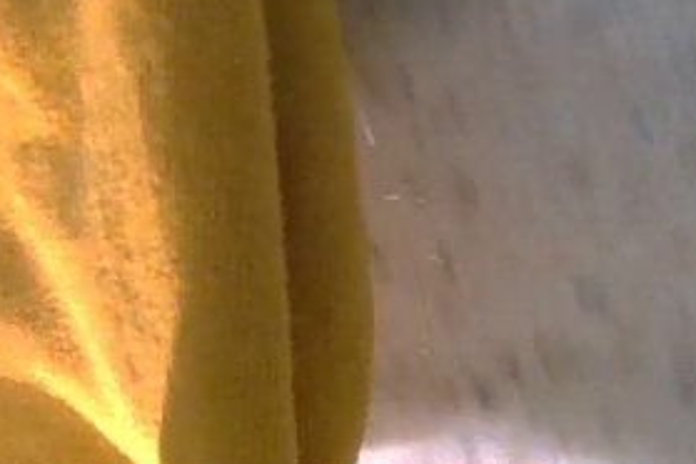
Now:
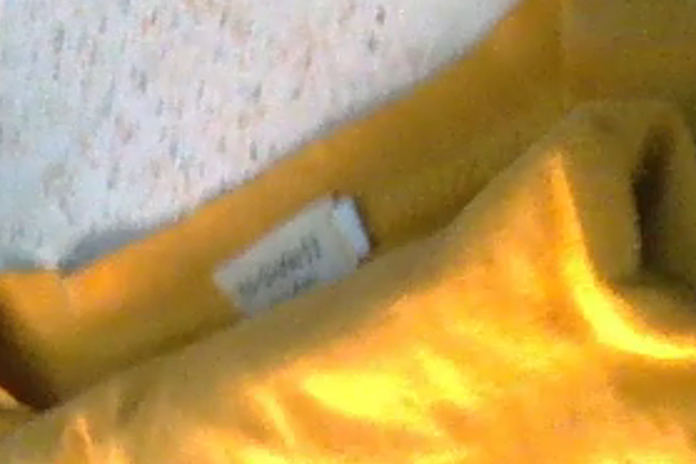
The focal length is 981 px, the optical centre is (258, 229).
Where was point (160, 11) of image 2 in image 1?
out of view
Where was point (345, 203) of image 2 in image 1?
out of view
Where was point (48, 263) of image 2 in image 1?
out of view
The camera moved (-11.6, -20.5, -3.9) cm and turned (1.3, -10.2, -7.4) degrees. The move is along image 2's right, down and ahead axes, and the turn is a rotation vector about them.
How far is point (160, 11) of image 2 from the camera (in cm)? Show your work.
Match in image 1: out of view, so can't triangulate
Estimated depth ≈ 20.8 cm
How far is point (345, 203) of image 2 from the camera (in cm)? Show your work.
Match in image 1: out of view, so can't triangulate
Estimated depth ≈ 18.4 cm
